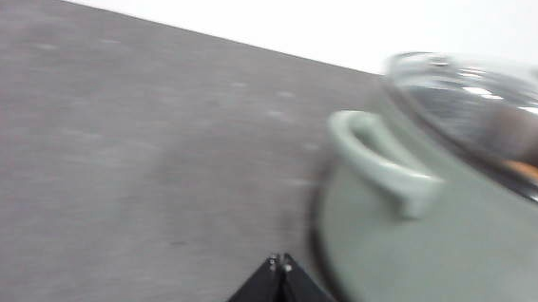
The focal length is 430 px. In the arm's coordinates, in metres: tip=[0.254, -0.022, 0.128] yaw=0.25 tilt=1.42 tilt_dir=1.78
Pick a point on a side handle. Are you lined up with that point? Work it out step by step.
Side handle: at (382, 166)
Spot straight below the gripper: below the picture
Offset right in the picture ≈ 0.051 m
Offset up in the picture ≈ 0.086 m
Picture right, in the arm's axes = (cos(yaw), sin(yaw)) = (cos(0.25), sin(0.25)) = (0.969, 0.247)
Picture up, in the arm's axes = (-sin(yaw), cos(yaw)) = (-0.247, 0.969)
Move = offset right · picture right + offset up · picture up = 0.051 · (0.969, 0.247) + 0.086 · (-0.247, 0.969) = (0.028, 0.096) m
New position = tip + move = (0.254, -0.022) + (0.028, 0.096) = (0.282, 0.074) m
Length of the move = √(0.028² + 0.096²) = 0.100 m
Lined up (within 0.02 m)? 0.100 ≥ 0.02, so no
